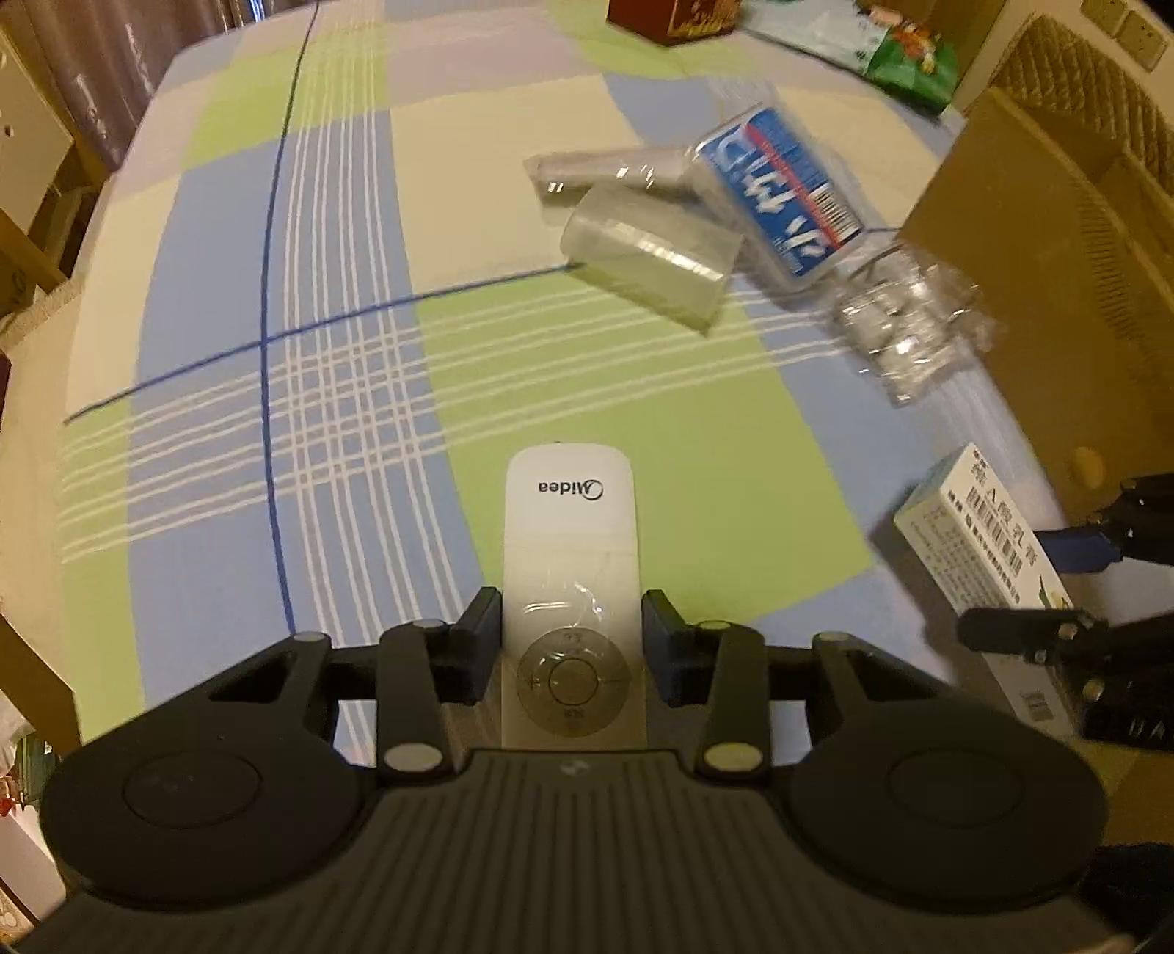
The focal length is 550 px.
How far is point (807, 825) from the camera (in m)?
0.046
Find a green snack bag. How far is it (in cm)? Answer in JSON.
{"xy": [910, 66], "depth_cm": 32.8}
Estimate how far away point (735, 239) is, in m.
0.217
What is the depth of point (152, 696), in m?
0.148
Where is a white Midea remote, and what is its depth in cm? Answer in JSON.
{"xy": [571, 557], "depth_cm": 14.8}
